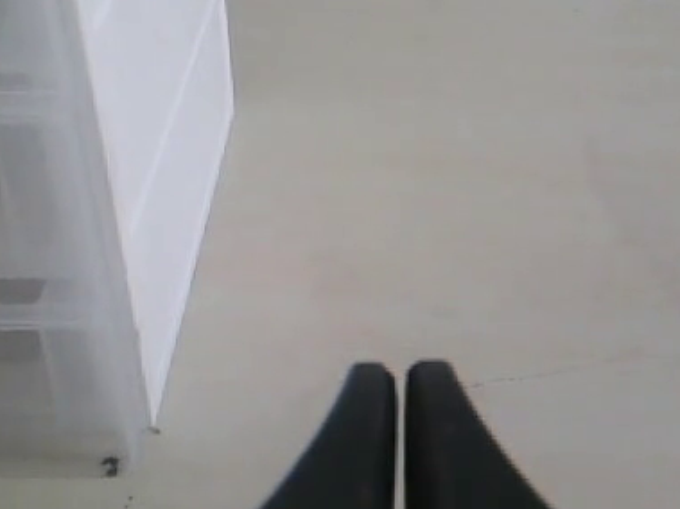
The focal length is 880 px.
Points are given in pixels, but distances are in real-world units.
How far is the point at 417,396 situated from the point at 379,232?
319 mm

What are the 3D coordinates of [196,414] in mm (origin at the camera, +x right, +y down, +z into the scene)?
(-52, 59, 339)

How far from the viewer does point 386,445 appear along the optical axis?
3.72 inches

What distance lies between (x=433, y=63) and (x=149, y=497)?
344 millimetres

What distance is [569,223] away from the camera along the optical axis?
0.429 m

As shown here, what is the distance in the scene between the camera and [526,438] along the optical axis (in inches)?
12.97

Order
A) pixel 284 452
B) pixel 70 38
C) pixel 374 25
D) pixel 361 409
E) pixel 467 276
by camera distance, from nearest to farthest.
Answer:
1. pixel 361 409
2. pixel 70 38
3. pixel 284 452
4. pixel 467 276
5. pixel 374 25

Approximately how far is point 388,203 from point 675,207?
146 millimetres

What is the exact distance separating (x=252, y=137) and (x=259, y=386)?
7.21 inches

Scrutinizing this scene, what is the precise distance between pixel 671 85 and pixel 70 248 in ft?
1.338

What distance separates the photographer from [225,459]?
0.323 meters

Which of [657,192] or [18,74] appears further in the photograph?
[657,192]

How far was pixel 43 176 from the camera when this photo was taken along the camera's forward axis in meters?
0.255

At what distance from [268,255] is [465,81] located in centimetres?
20.3

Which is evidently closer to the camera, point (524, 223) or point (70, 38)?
point (70, 38)

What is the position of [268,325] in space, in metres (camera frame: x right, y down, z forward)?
(-0.030, 0.029, 0.375)

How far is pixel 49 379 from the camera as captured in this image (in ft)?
1.012

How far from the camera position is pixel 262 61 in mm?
560

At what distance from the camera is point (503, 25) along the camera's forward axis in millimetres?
604

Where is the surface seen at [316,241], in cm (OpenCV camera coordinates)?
(-1.1, -0.6, 41.8)

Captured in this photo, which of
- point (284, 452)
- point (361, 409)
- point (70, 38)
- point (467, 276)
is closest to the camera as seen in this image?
point (361, 409)

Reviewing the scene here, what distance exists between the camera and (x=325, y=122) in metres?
0.503

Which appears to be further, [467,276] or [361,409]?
[467,276]
